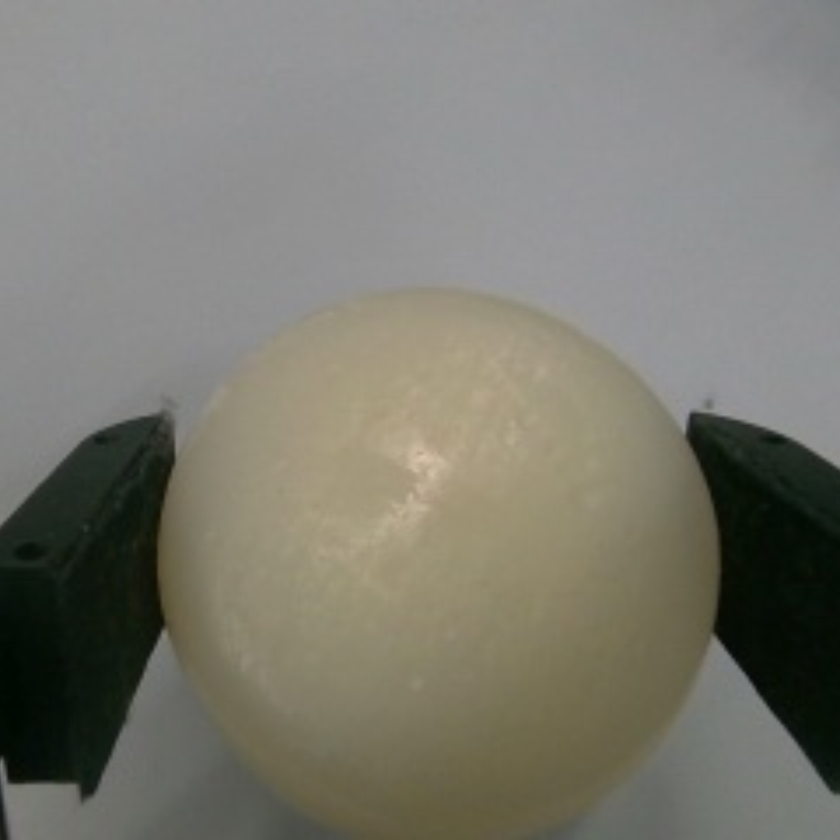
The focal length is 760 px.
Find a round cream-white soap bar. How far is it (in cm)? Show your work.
Pixel: (442, 533)
Edges: (162, 565), (715, 565)
Apparent size = 715 - 162 = 553 px
Actual size ≈ 6.0 cm
Depth = focal length * actual size / apparent size = 760 * 6.0 / 553 = 8.2 cm
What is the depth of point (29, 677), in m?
0.07
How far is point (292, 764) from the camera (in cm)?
7.2
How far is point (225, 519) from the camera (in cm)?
7.9
